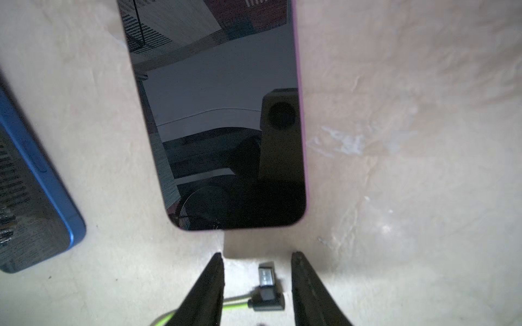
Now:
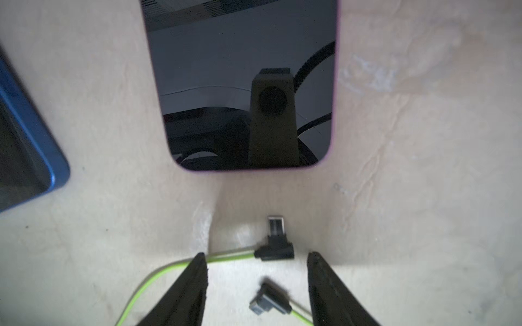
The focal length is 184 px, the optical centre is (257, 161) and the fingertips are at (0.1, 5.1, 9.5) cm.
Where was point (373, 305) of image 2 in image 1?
out of view
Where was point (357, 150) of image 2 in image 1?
[335, 206]
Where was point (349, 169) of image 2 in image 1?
[330, 223]
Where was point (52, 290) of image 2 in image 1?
out of view
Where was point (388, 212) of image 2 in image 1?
[373, 262]
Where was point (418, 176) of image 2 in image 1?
[397, 228]
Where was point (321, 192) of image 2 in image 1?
[305, 244]
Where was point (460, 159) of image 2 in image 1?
[434, 212]
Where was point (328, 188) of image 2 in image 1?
[312, 241]
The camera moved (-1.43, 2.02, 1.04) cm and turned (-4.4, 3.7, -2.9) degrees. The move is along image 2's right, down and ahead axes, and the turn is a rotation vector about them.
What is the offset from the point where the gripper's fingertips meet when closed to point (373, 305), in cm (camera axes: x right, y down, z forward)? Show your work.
In image 1: out of view, so can't triangulate
Depth by eye ≈ 10.5 cm
Right of the camera ≈ 6.6 cm
Down from the camera ≈ 7.7 cm
Offset = (right, down, depth) − fingertips = (6.6, 7.7, 10.5) − (0.1, 5.1, 9.5) = (6.5, 2.6, 1.0) cm
If I closed now, would that point be between the fingertips? no
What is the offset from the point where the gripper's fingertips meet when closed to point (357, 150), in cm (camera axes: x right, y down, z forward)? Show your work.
In image 1: (335, 206)
Lens distortion: small, but non-square pixels can throw off triangulation
Depth by eye ≈ 8.4 cm
Right of the camera = (x − centre x) × depth / focal length = (357 − 257) × 8.4 / 184 = 4.6 cm
Down from the camera = (y − centre y) × depth / focal length = (150 − 161) × 8.4 / 184 = -0.5 cm
Offset = (right, down, depth) − fingertips = (4.6, -0.5, 8.4) − (0.1, 5.1, 9.5) = (4.5, -5.6, -1.1) cm
If I closed now, would that point be between the fingertips? no
